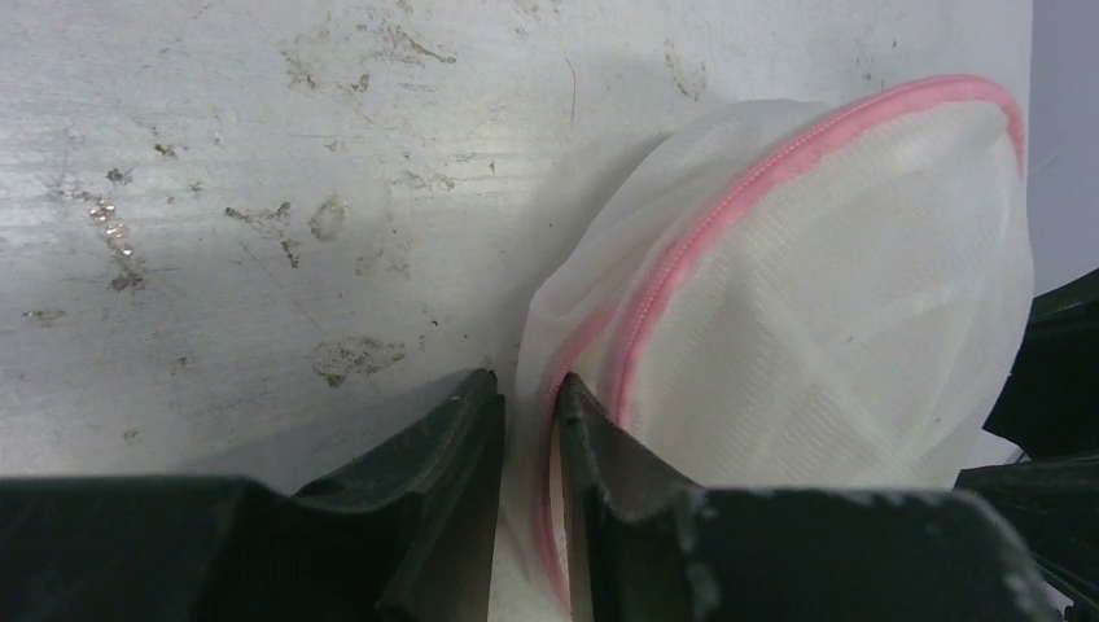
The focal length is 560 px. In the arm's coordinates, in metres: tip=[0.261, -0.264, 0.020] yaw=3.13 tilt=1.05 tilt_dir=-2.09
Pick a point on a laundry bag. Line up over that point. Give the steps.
Laundry bag: at (830, 324)
Where the gripper would land: (525, 381)
Gap right in the image ≈ 0.063 m
Gap up in the image ≈ 0.016 m
Image right, in the arm's axes = (cos(yaw), sin(yaw)) = (cos(3.13), sin(3.13)) = (-1.000, 0.012)
Image up, in the arm's axes = (-sin(yaw), cos(yaw)) = (-0.012, -1.000)
Move = gap right × image right + gap up × image up = 0.063 × (-1.000, 0.012) + 0.016 × (-0.012, -1.000) = (-0.063, -0.015) m
Goal = tip + move = (0.261, -0.264) + (-0.063, -0.015) = (0.198, -0.279) m
Distance to move = √((-0.063)² + (-0.015)²) = 0.065 m
Already lined up (within 0.02 m)? 0.065 ≥ 0.02, so no
